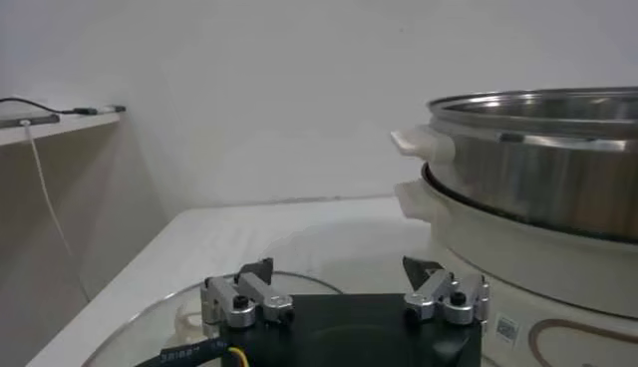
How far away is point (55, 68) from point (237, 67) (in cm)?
35.4

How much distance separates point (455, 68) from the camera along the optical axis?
2.031ft

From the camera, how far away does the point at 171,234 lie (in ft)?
1.93

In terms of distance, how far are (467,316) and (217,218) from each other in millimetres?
564

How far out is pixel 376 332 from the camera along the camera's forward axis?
0.14 metres

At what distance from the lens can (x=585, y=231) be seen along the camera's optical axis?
20.4 centimetres

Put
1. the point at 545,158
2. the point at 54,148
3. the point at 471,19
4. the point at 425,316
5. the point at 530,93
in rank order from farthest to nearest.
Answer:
the point at 54,148, the point at 471,19, the point at 530,93, the point at 545,158, the point at 425,316

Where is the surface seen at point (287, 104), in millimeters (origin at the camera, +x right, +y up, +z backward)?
(-68, 161, -643)

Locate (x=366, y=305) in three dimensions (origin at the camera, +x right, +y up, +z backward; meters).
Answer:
(0.022, -0.060, -0.165)

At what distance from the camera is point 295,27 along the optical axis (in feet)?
1.97

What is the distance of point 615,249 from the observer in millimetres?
197

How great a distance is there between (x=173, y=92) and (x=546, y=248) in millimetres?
648

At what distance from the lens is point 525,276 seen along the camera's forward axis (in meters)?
0.24

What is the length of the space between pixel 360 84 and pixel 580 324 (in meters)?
0.51

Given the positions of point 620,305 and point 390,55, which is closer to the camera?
point 620,305

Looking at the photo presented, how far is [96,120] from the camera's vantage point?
0.58 m

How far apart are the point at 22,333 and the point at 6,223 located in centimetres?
30.6

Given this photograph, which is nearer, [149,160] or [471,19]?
[471,19]

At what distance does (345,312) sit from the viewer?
159mm

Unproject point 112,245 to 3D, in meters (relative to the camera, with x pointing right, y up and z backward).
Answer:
(-0.479, -0.135, -0.740)

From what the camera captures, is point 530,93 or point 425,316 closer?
point 425,316

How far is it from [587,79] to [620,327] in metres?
0.61

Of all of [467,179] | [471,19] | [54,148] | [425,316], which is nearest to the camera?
[425,316]
